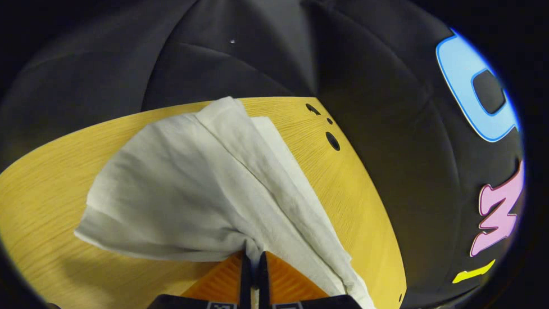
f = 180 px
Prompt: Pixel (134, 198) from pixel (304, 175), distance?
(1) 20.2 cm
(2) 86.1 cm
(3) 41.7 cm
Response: (1)

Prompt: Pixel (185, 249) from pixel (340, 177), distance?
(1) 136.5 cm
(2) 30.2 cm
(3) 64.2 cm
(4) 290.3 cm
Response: (2)

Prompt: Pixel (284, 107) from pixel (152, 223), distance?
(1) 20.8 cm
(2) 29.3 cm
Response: (2)

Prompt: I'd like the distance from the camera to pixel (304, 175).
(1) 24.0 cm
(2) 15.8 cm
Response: (1)

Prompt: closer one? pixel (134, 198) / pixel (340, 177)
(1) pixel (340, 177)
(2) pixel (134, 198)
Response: (2)

